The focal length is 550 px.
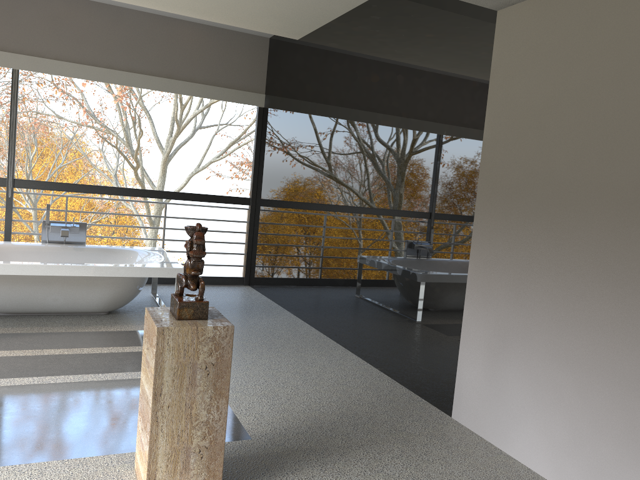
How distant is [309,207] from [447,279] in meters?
2.20

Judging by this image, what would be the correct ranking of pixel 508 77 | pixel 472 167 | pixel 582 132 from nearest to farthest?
pixel 582 132, pixel 508 77, pixel 472 167

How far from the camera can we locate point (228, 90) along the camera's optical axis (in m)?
6.46

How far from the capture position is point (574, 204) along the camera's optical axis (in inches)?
99.3

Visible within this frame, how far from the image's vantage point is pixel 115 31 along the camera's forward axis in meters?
5.91

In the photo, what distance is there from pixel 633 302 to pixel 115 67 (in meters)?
5.48

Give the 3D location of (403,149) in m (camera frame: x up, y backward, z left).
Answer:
(0.59, -3.84, -0.58)

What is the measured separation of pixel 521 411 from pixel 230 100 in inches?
193

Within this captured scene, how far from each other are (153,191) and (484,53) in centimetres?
426

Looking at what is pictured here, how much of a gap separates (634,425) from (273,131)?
4877 mm

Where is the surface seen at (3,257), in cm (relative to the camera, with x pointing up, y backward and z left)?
(-21, -502, 287)

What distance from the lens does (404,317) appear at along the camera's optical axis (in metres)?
3.73

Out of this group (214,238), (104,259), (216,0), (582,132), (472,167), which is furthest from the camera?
(214,238)

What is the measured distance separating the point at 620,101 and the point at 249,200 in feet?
16.1

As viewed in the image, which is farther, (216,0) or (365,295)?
(216,0)

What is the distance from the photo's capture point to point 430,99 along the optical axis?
357 cm

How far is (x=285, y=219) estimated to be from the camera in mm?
5831

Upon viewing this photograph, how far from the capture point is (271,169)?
6.31 m

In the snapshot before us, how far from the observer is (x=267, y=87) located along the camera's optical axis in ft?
21.6

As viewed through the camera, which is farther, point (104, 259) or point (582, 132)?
point (104, 259)

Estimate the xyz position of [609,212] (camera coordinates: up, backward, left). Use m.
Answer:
(0.09, -2.36, -1.23)

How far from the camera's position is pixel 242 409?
10.1 ft
